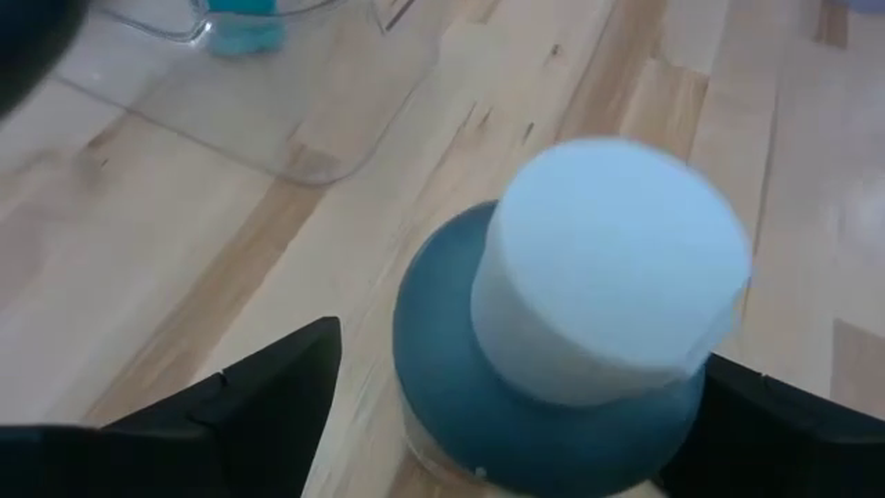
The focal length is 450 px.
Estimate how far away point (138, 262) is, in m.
0.214
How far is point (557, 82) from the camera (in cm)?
29.0
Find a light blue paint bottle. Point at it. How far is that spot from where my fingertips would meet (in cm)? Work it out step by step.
Where the fingertips would meet: at (487, 331), depth ≈ 11.0 cm
Light blue paint bottle: at (246, 33), depth ≈ 27.2 cm
Forward = object depth - fingertip depth = 27.2 - 11.0 = 16.2 cm
Right of the fingertips ≈ -13.2 cm
Down from the fingertips ≈ -15.3 cm
Distance = √(forward² + right² + down²) = √(16.2² + (-13.2)² + (-15.3)²) = 25.9 cm
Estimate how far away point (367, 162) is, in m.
0.250
